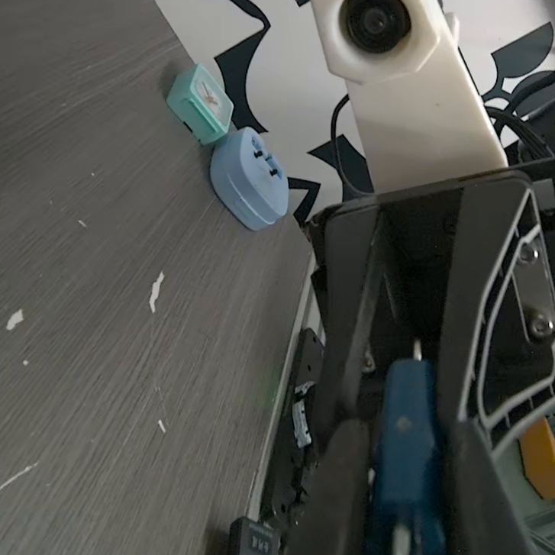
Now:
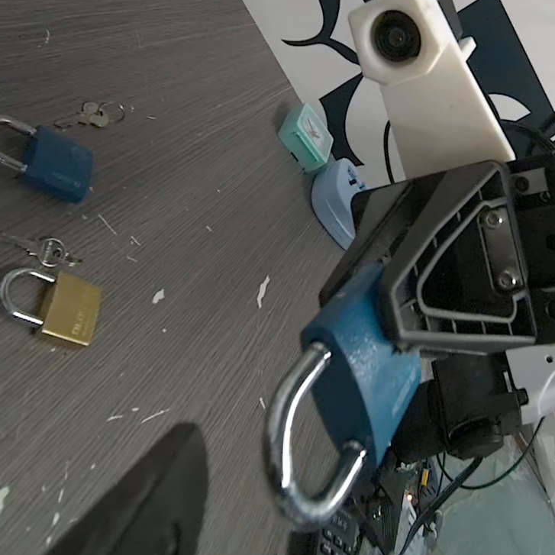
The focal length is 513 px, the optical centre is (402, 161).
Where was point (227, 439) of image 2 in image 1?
[120, 480]
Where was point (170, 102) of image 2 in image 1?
[21, 64]
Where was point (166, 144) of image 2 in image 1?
[18, 119]
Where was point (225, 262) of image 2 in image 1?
[107, 263]
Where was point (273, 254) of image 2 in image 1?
[168, 245]
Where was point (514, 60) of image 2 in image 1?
hidden
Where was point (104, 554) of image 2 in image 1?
on the gripper
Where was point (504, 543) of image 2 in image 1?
hidden
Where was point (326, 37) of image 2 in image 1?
out of view
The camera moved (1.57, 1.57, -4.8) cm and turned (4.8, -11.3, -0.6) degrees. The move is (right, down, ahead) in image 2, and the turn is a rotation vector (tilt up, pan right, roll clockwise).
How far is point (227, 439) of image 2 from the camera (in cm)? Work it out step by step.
In image 1: (120, 480)
Lens distortion: small, but non-square pixels can throw off triangulation
Estimated depth ≈ 35.5 cm
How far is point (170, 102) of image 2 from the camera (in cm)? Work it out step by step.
In image 1: (21, 64)
Lens distortion: small, but non-square pixels can throw off triangulation
Estimated depth ≈ 45.7 cm
